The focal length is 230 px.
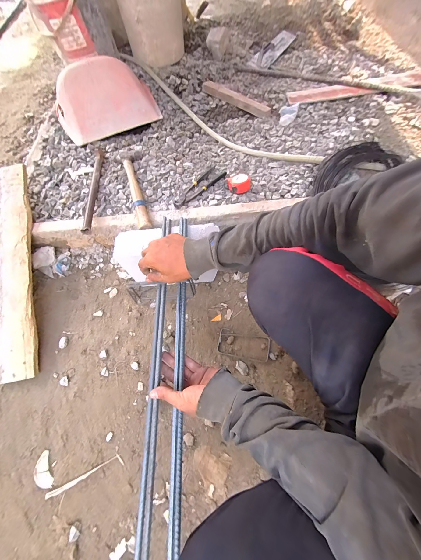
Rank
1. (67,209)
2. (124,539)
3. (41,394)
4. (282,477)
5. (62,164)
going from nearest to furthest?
1. (282,477)
2. (124,539)
3. (41,394)
4. (67,209)
5. (62,164)

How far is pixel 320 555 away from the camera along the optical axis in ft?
0.77

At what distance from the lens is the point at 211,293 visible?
718 mm

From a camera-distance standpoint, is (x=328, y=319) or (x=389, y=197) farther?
(x=328, y=319)

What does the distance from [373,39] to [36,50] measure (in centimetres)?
233.5

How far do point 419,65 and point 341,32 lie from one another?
20.89 inches

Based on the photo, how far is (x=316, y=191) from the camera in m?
0.73

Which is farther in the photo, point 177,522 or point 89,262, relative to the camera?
point 89,262

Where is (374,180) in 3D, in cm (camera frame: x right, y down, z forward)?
(19.1, -11.6, 26.6)

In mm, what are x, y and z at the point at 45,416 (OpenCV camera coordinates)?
(-434, 361, 599)

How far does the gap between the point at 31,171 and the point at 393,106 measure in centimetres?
150.8

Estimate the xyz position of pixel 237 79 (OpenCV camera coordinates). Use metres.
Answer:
(0.140, -1.058, 1.198)

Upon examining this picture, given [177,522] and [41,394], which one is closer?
[177,522]

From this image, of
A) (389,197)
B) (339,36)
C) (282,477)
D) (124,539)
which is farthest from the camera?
(339,36)

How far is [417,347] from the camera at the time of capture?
219 millimetres

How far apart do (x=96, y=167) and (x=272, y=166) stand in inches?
24.60

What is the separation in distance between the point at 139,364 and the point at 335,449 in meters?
0.51

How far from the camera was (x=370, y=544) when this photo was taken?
216 mm

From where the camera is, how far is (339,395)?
1.042 ft

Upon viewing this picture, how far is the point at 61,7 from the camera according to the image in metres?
0.93

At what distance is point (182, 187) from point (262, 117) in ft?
1.91

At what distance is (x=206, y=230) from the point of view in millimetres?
568

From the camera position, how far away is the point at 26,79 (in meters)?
1.55
